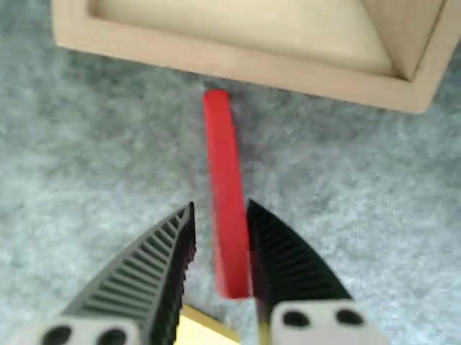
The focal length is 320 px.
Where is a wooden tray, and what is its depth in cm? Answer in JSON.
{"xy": [379, 53], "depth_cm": 11.2}
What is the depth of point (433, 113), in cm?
12.4
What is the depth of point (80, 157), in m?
0.126
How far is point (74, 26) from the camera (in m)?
0.099
